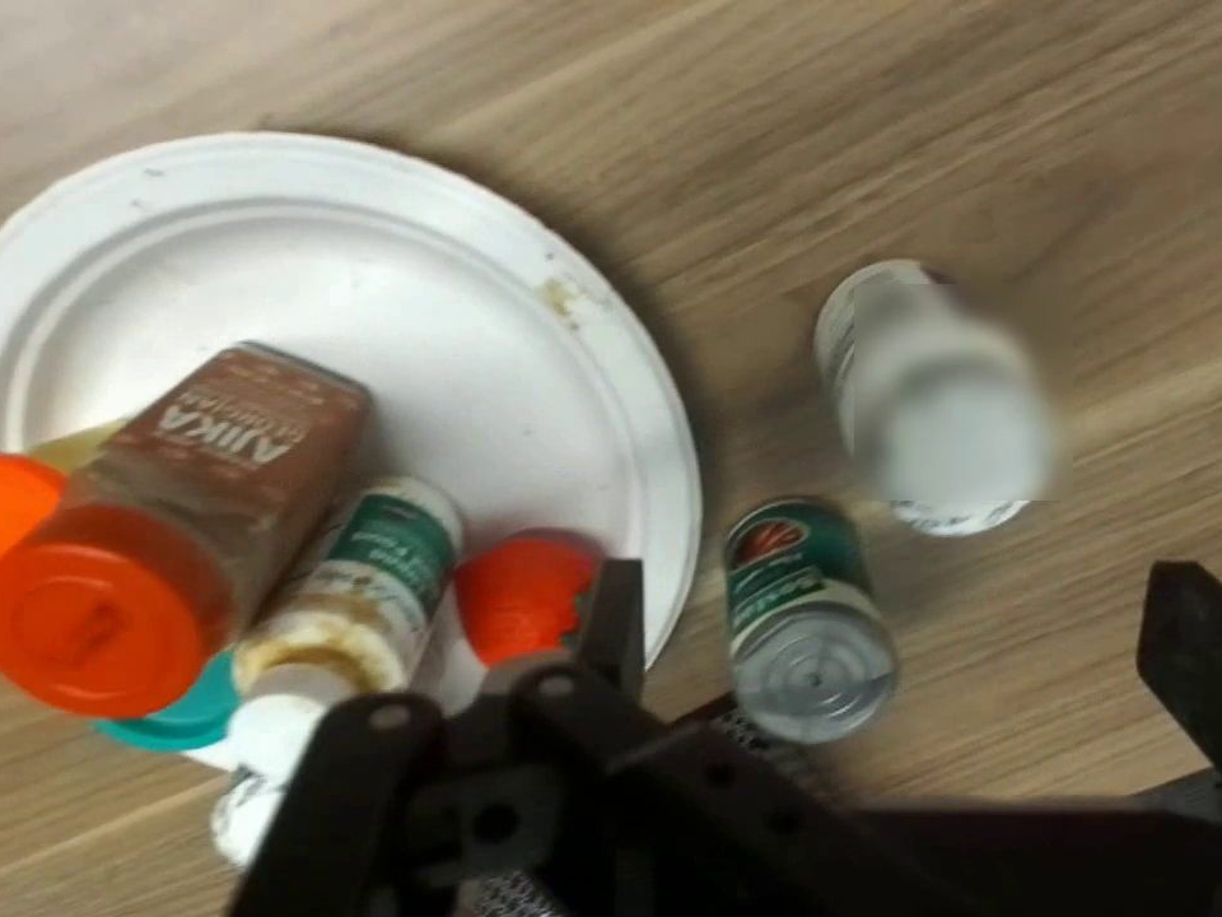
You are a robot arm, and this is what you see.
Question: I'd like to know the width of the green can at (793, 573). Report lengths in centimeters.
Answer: Approx. 4.3 cm

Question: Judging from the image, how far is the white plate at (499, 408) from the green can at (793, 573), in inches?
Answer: Approx. 4.0 in

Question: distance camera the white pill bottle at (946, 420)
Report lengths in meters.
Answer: Approx. 0.200 m

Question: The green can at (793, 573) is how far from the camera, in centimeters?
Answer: Approx. 26.5 cm

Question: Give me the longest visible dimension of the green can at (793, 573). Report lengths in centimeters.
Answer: Approx. 7.6 cm

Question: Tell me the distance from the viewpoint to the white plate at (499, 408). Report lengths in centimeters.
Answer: Approx. 28.3 cm

